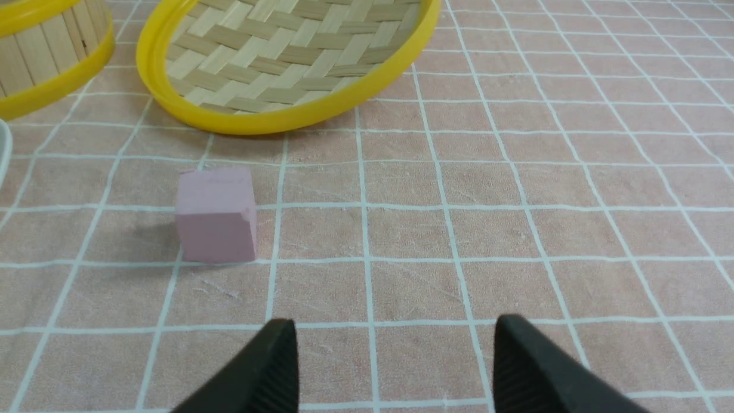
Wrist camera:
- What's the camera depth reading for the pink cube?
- 255 millimeters.
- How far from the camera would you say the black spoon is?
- I can't tell, because I don't see any black spoon.
